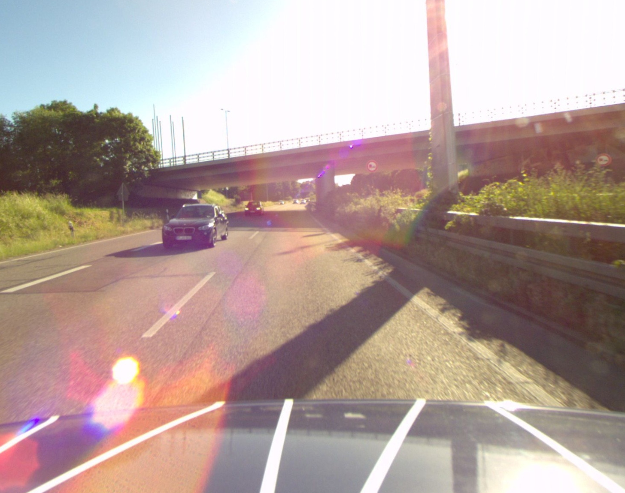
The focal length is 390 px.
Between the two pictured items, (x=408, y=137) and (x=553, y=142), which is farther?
(x=553, y=142)

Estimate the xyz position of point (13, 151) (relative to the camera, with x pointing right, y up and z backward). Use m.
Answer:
(-32.08, 10.11, -38.94)

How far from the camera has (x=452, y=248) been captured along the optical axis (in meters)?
8.36

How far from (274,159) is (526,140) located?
2563cm

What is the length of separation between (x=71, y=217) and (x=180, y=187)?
48.1m

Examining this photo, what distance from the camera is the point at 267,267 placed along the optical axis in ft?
32.3

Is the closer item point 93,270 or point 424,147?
point 93,270

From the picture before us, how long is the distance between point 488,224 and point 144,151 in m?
43.5

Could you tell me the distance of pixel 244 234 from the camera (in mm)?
19234

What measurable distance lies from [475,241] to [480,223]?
0.35 meters

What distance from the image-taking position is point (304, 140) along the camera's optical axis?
4145 cm

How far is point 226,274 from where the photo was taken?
903 cm

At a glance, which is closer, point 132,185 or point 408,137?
point 408,137

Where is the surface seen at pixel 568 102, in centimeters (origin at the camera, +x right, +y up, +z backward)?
(1979, 1130, -3073)

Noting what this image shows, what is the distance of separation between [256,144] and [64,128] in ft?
72.2

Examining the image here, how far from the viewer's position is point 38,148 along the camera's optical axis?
42.8 metres

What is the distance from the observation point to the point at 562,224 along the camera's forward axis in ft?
21.1

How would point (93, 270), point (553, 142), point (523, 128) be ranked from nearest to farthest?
point (93, 270)
point (523, 128)
point (553, 142)

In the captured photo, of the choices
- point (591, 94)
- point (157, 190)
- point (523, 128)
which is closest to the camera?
point (591, 94)

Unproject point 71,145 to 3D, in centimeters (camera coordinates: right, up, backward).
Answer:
(-2906, 1211, -4392)

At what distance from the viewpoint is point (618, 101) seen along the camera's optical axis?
29.4m

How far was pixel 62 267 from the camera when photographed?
10.6 meters

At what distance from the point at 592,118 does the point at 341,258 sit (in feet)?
106
